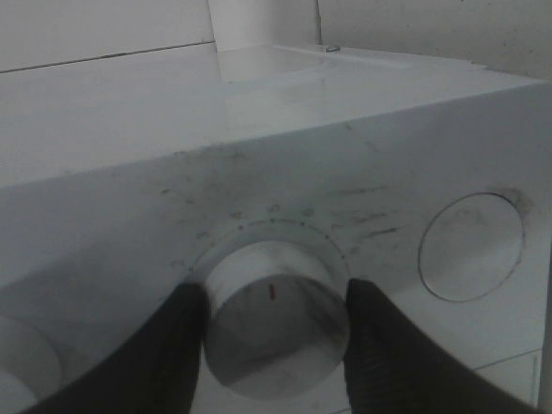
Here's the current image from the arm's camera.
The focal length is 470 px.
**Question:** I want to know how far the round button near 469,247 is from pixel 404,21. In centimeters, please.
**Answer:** ~14.7 cm.

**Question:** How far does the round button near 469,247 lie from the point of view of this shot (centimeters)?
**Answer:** ~14.2 cm.

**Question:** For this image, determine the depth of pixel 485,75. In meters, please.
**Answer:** ~0.147 m.

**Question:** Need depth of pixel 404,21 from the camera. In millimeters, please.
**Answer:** ~241 mm.

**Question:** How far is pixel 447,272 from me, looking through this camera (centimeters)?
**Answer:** ~14.3 cm.

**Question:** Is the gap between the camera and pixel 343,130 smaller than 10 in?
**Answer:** Yep.

